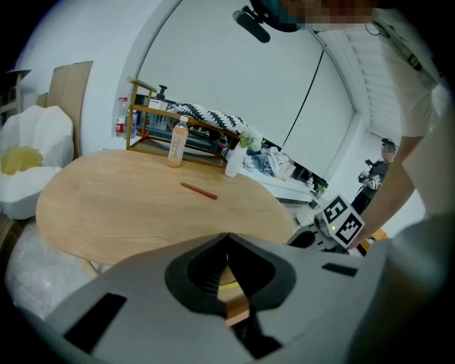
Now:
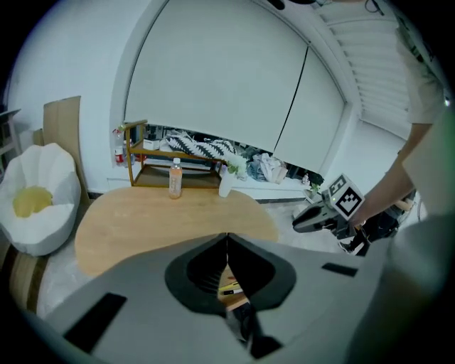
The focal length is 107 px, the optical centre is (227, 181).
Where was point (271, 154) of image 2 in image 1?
[279, 149]
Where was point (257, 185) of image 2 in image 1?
[262, 179]
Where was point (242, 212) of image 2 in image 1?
[251, 195]
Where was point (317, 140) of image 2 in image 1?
[325, 143]
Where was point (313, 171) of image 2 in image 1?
[317, 175]
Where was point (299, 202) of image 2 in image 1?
[302, 206]
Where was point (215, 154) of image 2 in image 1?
[227, 124]
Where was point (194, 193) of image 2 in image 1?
[197, 167]
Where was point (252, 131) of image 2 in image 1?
[263, 121]
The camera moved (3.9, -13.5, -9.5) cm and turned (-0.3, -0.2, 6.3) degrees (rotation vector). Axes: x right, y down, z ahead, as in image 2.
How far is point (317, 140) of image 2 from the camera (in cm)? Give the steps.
Match in image 1: (325, 143)
Lens distortion: too large to triangulate
Depth ≈ 164.5 cm
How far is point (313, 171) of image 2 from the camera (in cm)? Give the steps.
Match in image 1: (317, 175)
Lens distortion: too large to triangulate
Depth ≈ 213.1 cm
